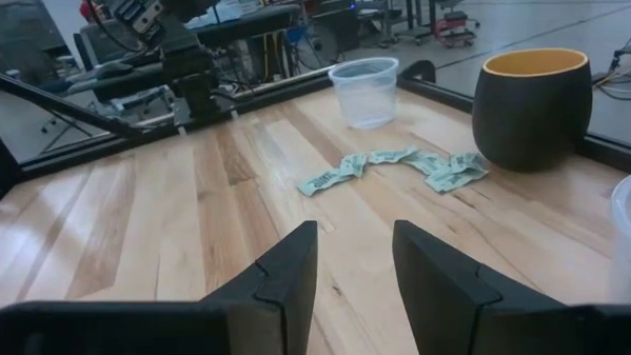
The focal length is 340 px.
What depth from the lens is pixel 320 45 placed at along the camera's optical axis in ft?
11.805

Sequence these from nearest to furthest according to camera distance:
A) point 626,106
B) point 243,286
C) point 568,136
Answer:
1. point 243,286
2. point 568,136
3. point 626,106

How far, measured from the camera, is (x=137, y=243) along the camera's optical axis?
0.383m

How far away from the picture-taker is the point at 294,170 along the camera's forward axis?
45.6 centimetres

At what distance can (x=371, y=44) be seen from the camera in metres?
4.008

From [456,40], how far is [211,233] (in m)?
4.192

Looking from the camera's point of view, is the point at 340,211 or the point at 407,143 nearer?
the point at 340,211

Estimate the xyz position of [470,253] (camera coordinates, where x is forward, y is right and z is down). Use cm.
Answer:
(27.5, 12.6, 6.2)

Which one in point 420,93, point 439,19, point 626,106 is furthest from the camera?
point 439,19

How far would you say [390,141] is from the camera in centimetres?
47.0

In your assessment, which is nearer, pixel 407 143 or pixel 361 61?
pixel 407 143

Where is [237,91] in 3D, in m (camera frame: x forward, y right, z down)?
(0.763, -0.172, -0.192)

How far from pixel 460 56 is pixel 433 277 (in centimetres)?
384.9

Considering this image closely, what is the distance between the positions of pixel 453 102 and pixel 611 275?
37.1 centimetres

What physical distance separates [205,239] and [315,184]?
0.136 m

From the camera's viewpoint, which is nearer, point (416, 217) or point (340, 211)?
point (416, 217)

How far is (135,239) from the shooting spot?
393 millimetres

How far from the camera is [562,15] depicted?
11.693ft

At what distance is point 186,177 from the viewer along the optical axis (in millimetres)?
503

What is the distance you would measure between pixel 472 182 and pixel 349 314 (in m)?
0.198

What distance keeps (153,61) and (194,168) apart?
0.762m

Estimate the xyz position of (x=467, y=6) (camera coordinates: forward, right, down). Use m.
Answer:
(4.563, 2.070, -2.325)

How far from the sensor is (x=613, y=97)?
213.6 centimetres
